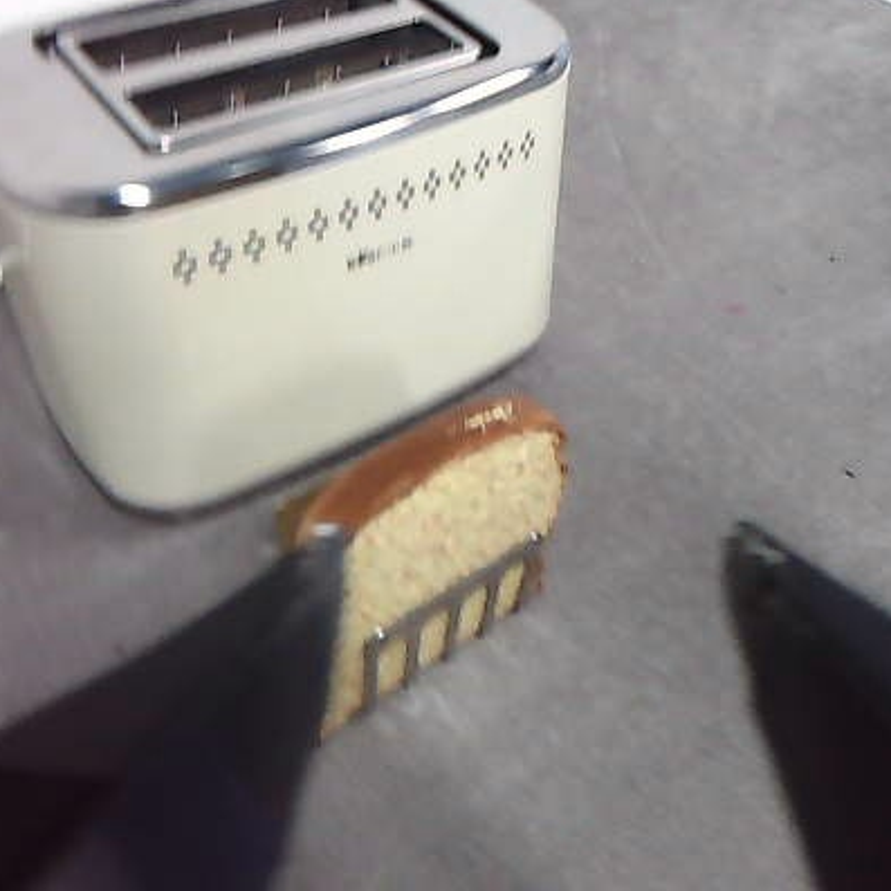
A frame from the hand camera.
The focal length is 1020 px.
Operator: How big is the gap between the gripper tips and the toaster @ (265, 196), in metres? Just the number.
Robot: 0.276
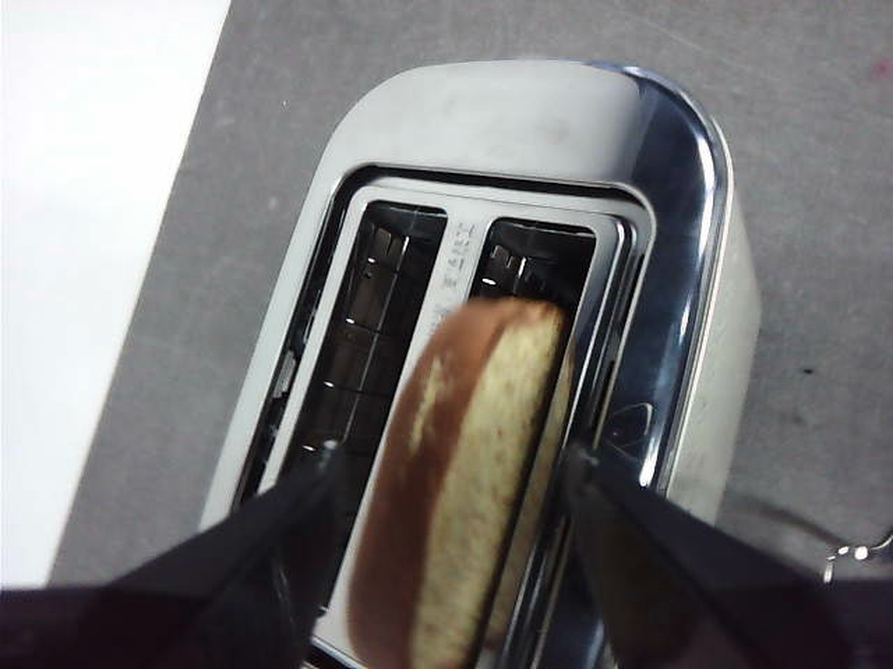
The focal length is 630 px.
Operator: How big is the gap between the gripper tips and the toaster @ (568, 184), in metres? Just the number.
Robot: 0.109
